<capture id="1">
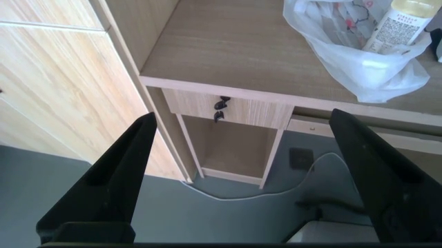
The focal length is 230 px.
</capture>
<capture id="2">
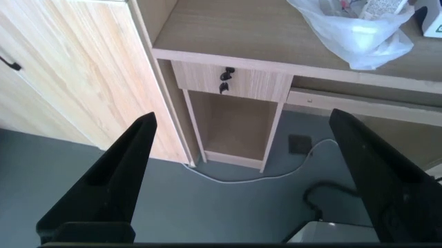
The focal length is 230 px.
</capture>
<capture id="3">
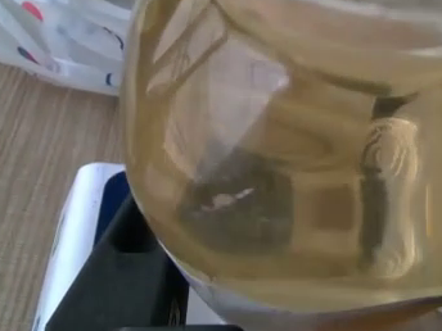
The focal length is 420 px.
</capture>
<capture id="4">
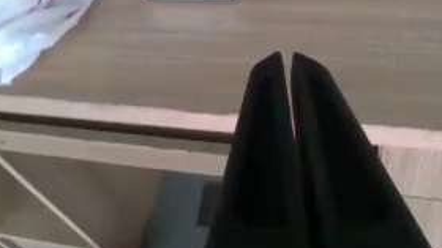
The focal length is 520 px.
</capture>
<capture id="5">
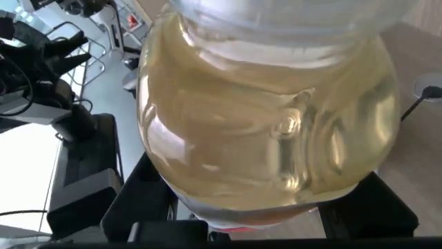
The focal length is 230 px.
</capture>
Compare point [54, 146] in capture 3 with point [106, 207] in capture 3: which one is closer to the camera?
point [106, 207] in capture 3
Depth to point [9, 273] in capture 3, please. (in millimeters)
199
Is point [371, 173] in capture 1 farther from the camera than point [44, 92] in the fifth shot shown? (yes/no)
No
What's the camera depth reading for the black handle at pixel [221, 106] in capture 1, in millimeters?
454
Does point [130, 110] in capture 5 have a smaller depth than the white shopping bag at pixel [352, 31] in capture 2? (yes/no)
No
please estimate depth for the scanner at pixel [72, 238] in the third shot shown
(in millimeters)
162
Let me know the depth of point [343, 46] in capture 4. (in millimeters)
451
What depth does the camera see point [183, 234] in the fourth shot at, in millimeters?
1127
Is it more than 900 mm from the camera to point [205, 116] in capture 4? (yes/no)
No
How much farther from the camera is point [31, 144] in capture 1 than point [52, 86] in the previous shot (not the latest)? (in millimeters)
449
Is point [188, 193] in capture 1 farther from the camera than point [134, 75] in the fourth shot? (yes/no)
Yes
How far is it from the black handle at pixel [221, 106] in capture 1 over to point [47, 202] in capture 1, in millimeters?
1030
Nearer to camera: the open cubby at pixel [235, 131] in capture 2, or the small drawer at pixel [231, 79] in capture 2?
small drawer
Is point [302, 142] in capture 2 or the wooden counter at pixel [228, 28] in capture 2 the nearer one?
wooden counter at pixel [228, 28] in capture 2
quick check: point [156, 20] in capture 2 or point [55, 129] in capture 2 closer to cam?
point [156, 20] in capture 2
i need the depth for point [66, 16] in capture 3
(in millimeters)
223
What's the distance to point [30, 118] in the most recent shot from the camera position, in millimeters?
465
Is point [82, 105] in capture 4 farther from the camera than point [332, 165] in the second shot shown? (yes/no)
No
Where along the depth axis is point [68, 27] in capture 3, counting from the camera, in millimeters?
227
